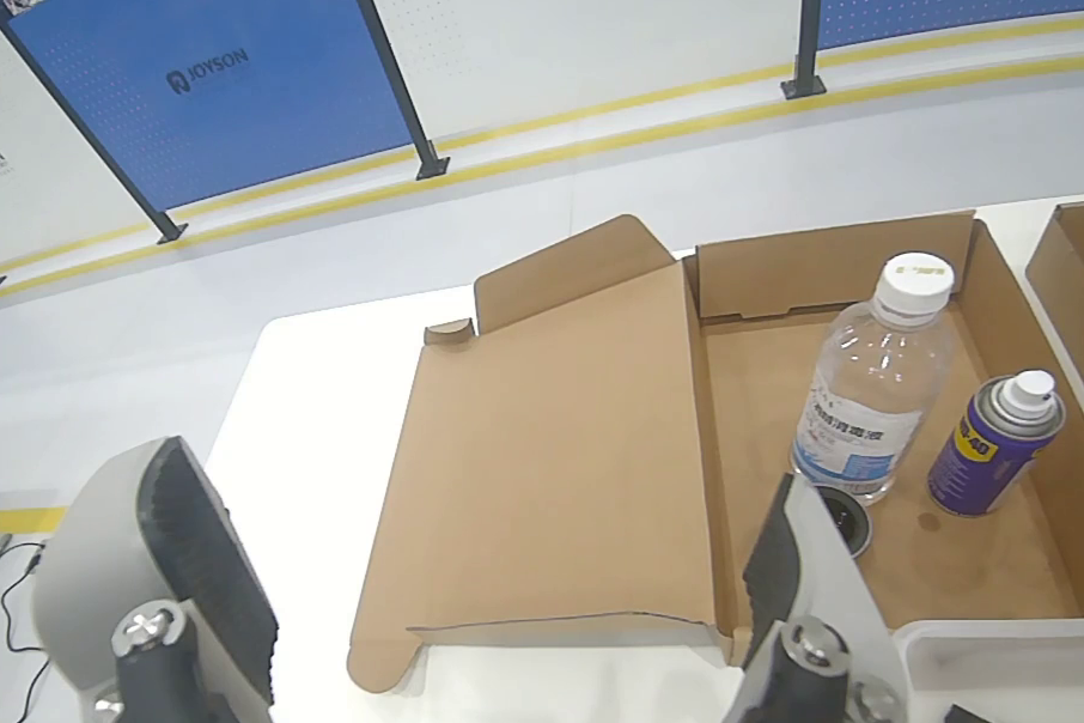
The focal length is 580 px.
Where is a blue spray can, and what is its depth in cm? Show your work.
Location: (991, 442)
Edge pixels: (964, 414), (1027, 468)
Size in the image = sqrt((1027 - 964)^2 + (468 - 414)^2) = 83 px
Physical size ≈ 4.4 cm
Depth = focal length * physical size / size in the image = 580 * 4.4 / 83 = 30.7 cm
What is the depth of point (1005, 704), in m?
0.302
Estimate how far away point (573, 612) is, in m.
0.363
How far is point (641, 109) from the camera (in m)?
2.234
